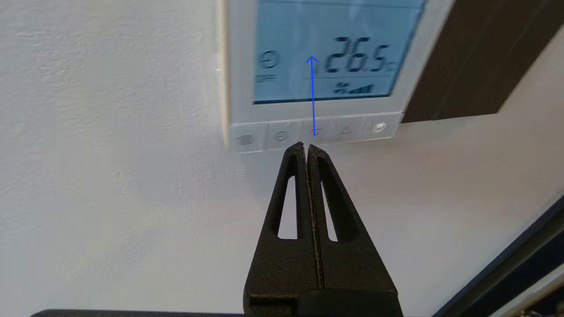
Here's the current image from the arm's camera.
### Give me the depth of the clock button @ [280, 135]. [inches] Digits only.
5.1

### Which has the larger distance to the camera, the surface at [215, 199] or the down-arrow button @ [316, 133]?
surface at [215, 199]

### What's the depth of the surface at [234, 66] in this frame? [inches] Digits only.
4.0

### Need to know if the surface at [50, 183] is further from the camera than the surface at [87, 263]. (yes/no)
No

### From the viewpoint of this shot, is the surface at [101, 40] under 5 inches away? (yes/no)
Yes

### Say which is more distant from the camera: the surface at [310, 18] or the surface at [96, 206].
surface at [96, 206]

